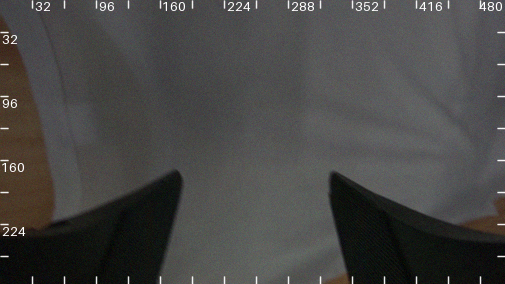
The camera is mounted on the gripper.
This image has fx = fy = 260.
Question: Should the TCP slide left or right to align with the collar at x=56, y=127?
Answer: Easy: left.

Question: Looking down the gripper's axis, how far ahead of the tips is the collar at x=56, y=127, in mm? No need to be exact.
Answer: Around 28 millimeters forward.

